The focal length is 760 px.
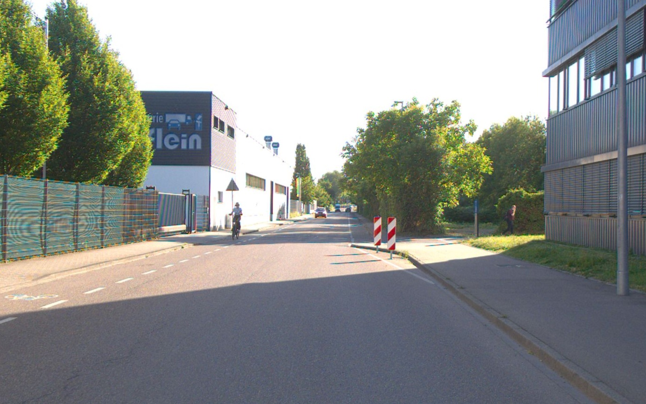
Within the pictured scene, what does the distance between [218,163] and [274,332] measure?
133ft

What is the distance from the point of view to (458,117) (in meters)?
50.0

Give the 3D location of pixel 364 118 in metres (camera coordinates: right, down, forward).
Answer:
(2.69, -5.20, 49.31)

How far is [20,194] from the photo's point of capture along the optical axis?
19583 millimetres

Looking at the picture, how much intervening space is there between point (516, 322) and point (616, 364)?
2.81m

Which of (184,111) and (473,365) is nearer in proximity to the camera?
(473,365)

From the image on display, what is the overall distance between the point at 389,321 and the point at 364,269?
9.28m

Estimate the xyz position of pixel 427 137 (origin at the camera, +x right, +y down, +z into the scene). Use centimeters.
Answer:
(643, -376, 4644)

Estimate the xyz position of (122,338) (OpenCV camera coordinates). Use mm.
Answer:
(-2397, 1557, 9062)

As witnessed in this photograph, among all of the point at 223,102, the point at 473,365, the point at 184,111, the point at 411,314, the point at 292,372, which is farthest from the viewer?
the point at 223,102

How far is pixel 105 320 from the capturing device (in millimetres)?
10421

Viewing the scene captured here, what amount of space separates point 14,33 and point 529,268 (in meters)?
15.1

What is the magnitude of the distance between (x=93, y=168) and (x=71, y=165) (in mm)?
790

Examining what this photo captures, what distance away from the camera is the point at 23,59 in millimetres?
20623

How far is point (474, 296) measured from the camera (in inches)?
516

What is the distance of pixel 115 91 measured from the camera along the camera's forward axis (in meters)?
25.5

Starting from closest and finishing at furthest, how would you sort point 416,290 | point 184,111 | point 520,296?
point 520,296 < point 416,290 < point 184,111

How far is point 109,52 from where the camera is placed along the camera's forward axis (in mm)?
26360

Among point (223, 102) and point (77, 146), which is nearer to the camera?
point (77, 146)

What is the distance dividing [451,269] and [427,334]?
9.70 metres

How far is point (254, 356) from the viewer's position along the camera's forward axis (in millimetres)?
7940

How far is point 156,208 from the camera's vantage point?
33.5 m

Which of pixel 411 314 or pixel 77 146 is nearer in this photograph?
pixel 411 314
